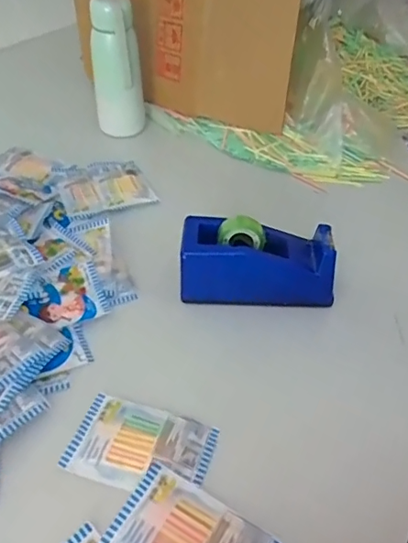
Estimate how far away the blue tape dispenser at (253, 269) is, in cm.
50.3
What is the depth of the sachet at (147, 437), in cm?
38.8
